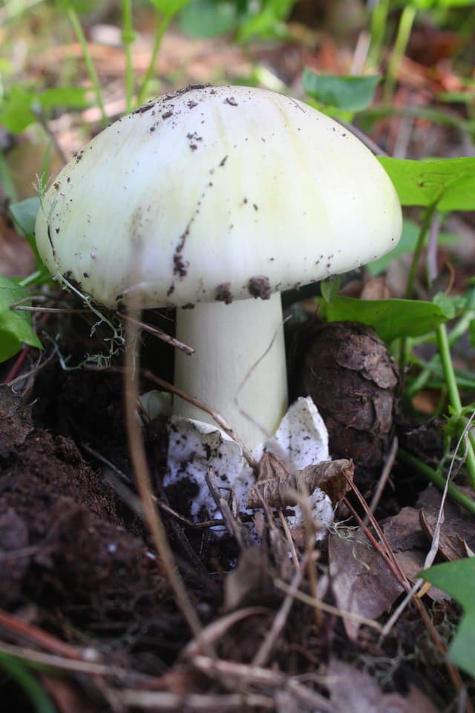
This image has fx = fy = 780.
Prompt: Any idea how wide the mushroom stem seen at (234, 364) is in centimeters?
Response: 3.3

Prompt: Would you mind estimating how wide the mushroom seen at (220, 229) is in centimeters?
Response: 9.1

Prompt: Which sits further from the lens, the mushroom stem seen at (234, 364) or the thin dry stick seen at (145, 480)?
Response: mushroom stem

